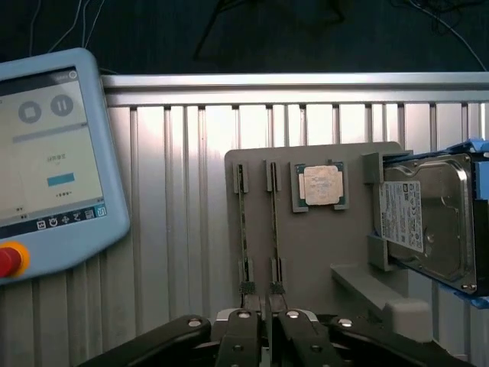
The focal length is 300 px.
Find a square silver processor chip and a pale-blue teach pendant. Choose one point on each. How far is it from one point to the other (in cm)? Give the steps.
Square silver processor chip: at (321, 186), depth ~ 33.6 cm
Pale-blue teach pendant: at (53, 160), depth ~ 31.8 cm
Offset across the image ~ 29.1 cm
Depth offset = 33.6 - 31.8 = 1.8 cm
Straight-line distance = sqrt(offset across the image**2 + depth offset**2) = sqrt(29.1**2 + 1.8**2) = 29.2 cm
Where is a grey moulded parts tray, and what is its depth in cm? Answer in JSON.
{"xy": [321, 252], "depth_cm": 35.0}
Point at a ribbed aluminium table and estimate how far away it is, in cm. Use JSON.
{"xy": [176, 191], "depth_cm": 35.2}
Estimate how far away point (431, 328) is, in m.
0.215
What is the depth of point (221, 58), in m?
1.153
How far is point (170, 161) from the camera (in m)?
0.355
